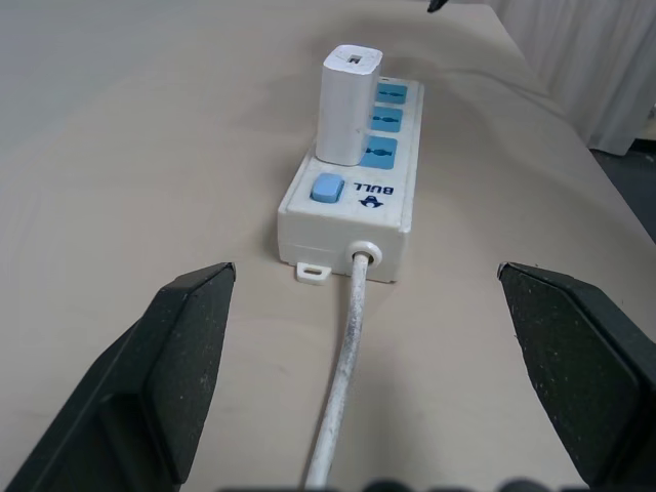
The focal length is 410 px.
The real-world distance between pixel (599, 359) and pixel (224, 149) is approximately 246mm.
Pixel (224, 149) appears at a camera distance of 268mm.
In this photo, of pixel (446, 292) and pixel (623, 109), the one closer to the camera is pixel (446, 292).
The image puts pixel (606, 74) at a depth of 1170mm.
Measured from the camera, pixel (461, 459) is 127mm away.
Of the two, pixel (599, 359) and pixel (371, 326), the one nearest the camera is pixel (599, 359).
